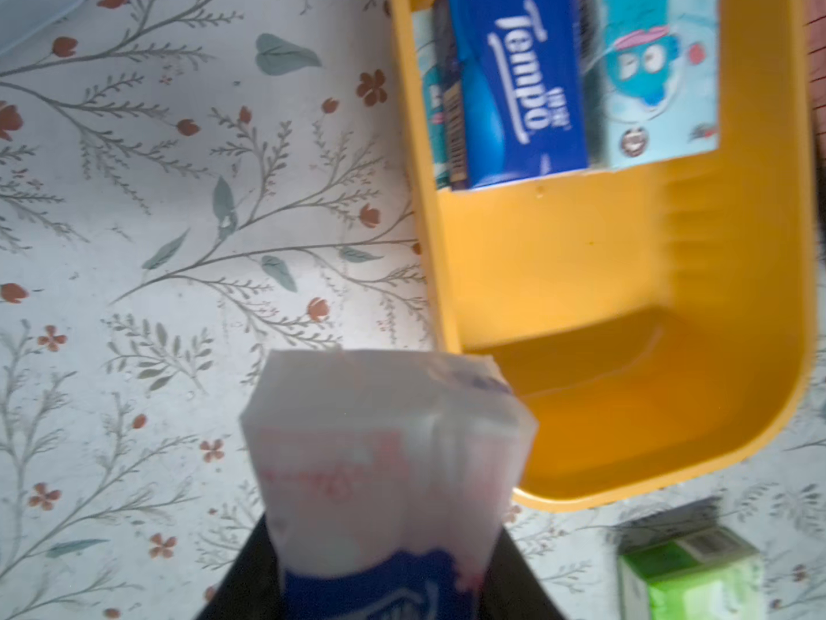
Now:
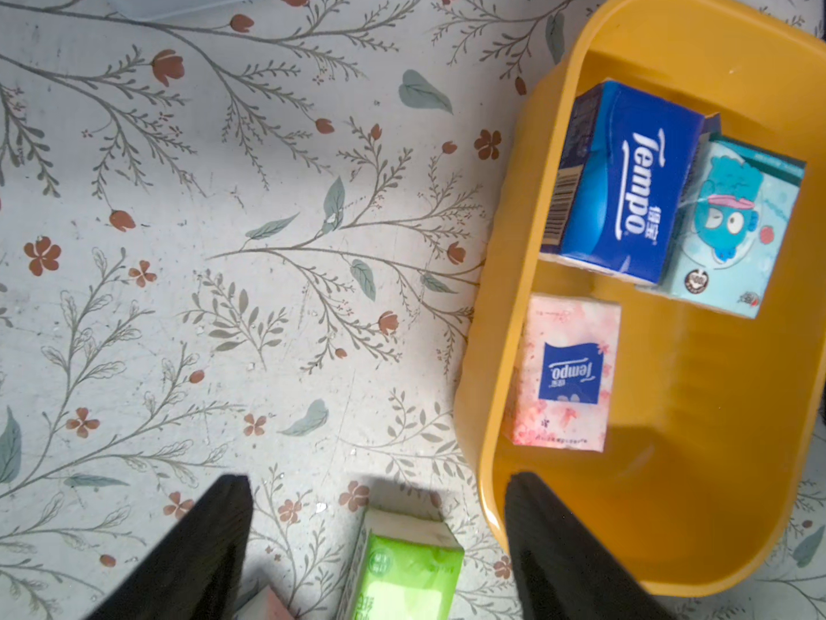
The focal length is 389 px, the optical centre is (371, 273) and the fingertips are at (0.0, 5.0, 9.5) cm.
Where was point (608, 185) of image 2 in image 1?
[491, 91]
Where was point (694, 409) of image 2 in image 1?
[693, 264]
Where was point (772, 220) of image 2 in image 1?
[697, 34]
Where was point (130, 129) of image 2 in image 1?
out of view
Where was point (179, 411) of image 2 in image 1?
[133, 459]
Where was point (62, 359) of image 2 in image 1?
[3, 444]
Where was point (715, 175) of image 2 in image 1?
[613, 15]
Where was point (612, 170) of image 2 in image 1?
[488, 72]
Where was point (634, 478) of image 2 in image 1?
[654, 357]
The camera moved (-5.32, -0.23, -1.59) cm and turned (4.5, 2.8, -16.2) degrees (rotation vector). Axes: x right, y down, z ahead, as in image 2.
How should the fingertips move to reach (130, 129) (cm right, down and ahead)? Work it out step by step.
Match in image 1: out of view, so can't triangulate
Depth by eye ≈ 19.0 cm
Right of the camera ≈ -11.9 cm
Down from the camera ≈ -6.6 cm
Offset = (right, down, depth) - fingertips = (-11.9, -6.6, 19.0) - (0.0, 5.0, 9.5) = (-11.9, -11.6, 9.5) cm
Would the fingertips close on that exact spot? no
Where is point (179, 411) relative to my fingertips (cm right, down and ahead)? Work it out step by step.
Match in image 1: (133, 459)
Lens distortion: small
Without the rotation = (133, 459) rotated by (-4.5, -2.8, 16.2) degrees = (46, 422)
Disparity in x = 46 - 179 = -133 px
Pixels from centre = 46 - 371 = -325 px
Depth = (focal length · move right - pixels from centre · move ahead) / disparity = (389 · (-5.32) - (-325) · (-1.59)) / (-133) = (-2069.48 - 516.75) / (-133) = -2586.23 / (-133) = 19.4 cm
Right of the camera ≈ -9.7 cm
Down from the camera ≈ 6.5 cm
Offset = (right, down, depth) - fingertips = (-9.7, 6.5, 19.4) - (0.0, 5.0, 9.5) = (-9.7, 1.5, 9.9) cm
Would the fingertips close on that exact spot? no
